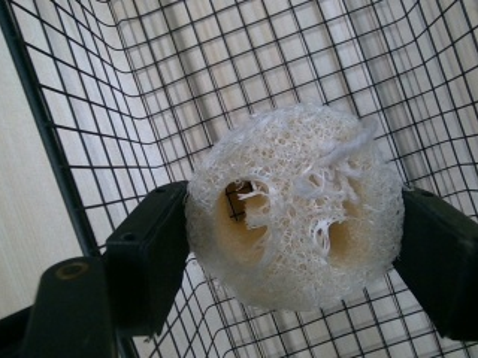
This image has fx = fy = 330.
Grasp planning: width of the loofah sponge at <295, 208>? In cm, please. Leave out the unit.
=> 5.8
Calculate the distance from the loofah sponge at <295, 208> to the basket at <148, 73>. In cm, please. Leave out the unit.
=> 13.0
Tell me the distance from the camera to the loofah sponge at <295, 208>. In cm, please. Leave out the unit.
=> 8.1
